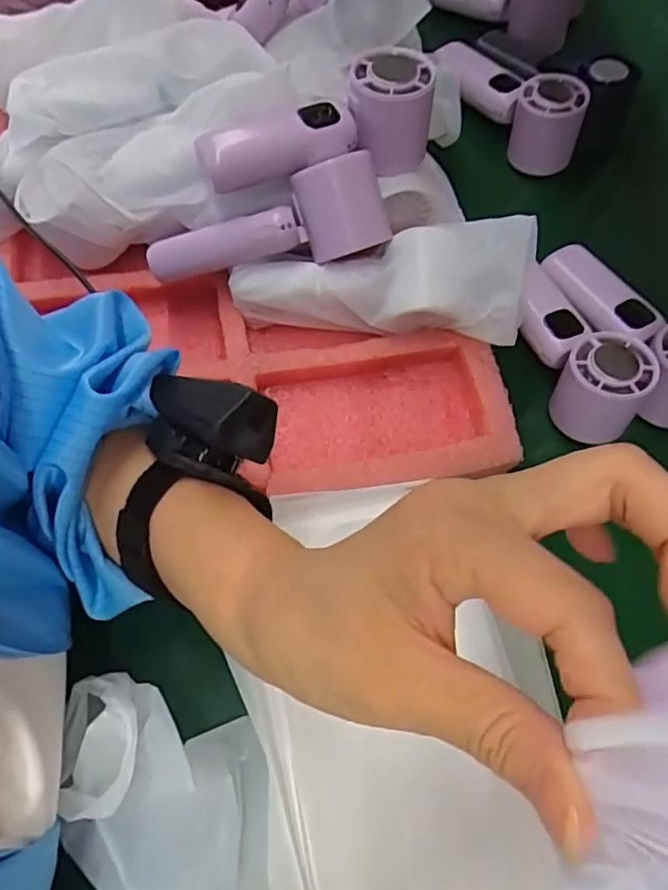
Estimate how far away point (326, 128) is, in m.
0.346
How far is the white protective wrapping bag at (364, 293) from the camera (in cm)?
37.5
